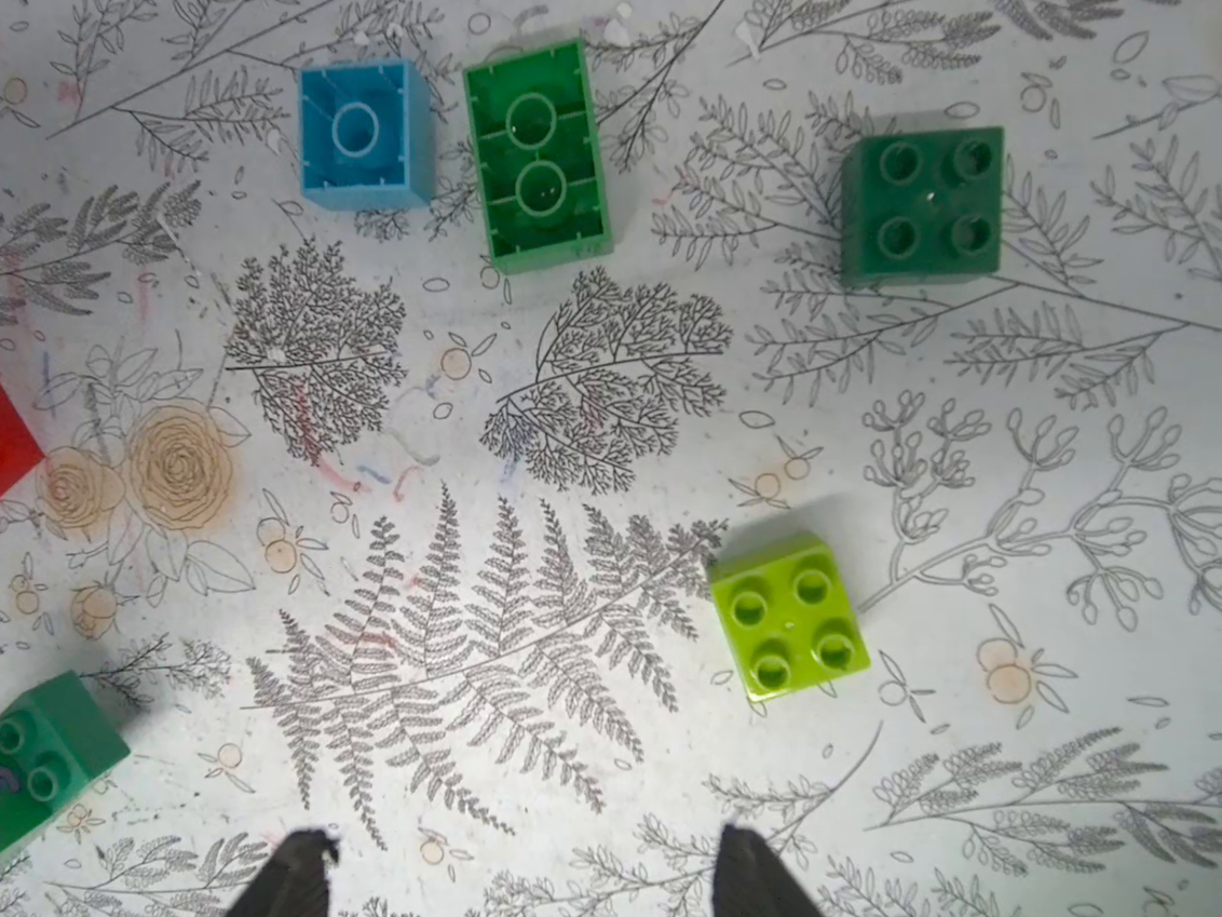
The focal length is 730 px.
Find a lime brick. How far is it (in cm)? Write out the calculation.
Location: (785, 610)
Edges: (728, 637), (847, 597)
Size in the image = √((847 − 728)² + (637 − 597)²) = 126 px
Real size ≈ 3.1 cm
Depth = focal length × real size / size in the image = 730 × 3.1 / 126 = 18.0 cm
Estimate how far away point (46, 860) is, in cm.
25.8
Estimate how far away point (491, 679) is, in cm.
22.3
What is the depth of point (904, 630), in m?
0.200
